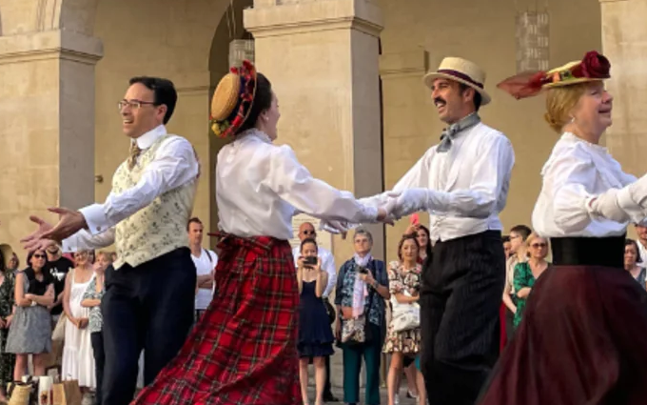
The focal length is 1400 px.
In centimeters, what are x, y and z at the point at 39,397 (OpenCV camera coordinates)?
(-261, 179, 1278)

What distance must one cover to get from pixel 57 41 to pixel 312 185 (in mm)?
10365

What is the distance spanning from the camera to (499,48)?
58.6 ft

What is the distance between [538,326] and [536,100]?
12804mm

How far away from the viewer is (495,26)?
17.9 m

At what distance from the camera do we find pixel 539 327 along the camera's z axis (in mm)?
5095

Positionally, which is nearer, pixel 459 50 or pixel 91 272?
pixel 91 272

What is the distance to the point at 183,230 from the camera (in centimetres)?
630

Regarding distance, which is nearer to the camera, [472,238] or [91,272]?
[472,238]

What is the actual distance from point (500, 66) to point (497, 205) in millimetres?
11847

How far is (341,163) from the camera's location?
46.3ft

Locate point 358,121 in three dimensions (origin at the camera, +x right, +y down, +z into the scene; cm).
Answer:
(35, -82, 1421)

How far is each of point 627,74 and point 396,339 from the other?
3.59 meters

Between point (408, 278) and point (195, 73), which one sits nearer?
point (408, 278)

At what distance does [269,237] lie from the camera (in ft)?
19.6

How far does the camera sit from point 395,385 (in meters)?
11.4

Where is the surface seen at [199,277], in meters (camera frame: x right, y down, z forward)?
(-1.05, 0.64, 11.81)

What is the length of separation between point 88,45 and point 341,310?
586cm

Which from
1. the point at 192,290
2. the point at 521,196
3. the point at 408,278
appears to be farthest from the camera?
the point at 521,196

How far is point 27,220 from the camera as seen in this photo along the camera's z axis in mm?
15587

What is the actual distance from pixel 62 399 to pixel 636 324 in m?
8.58

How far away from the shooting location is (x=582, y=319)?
4.97 metres

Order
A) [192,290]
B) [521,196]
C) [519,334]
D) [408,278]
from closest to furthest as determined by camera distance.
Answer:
[519,334] < [192,290] < [408,278] < [521,196]
